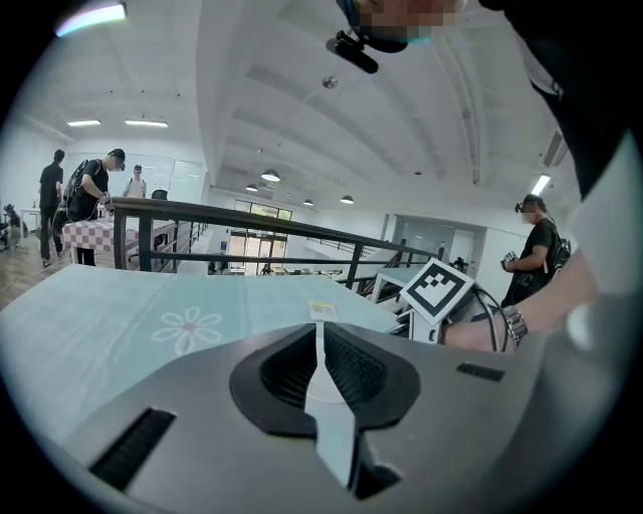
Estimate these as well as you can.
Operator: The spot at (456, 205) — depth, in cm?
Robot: Approx. 382.0 centimeters
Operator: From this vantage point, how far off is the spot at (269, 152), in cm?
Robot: Approx. 442.3 centimeters
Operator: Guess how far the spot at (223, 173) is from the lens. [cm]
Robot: Approx. 507.7 centimeters
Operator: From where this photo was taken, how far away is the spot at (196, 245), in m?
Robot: Approx. 3.035 meters
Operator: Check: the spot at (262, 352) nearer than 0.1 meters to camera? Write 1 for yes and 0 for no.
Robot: 1
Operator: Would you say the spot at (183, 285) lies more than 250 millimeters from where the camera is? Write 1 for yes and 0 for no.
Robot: 1
